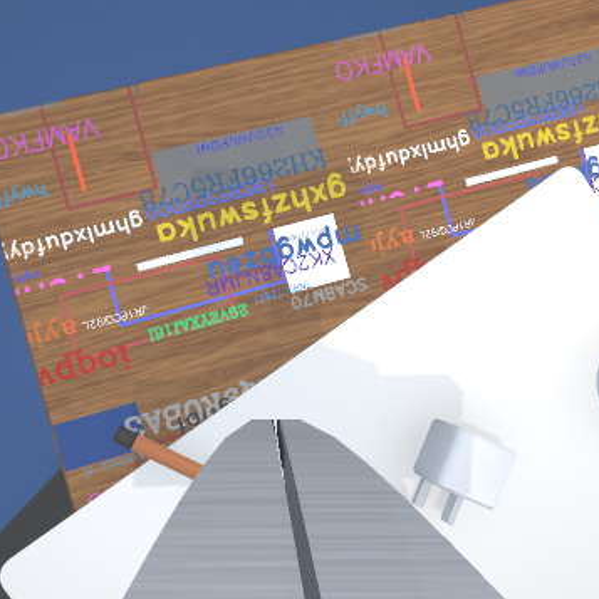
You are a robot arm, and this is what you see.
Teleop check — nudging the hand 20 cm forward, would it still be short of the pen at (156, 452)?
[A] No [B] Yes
[A]
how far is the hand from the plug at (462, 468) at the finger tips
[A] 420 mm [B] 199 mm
[B]
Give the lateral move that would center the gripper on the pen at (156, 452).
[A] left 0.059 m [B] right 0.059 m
[A]
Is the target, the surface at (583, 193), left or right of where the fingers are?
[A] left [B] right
[B]
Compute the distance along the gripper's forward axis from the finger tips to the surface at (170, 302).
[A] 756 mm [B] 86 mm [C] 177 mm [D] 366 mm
[C]
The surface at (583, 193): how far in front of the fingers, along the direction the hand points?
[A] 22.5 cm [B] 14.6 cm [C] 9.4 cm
[A]
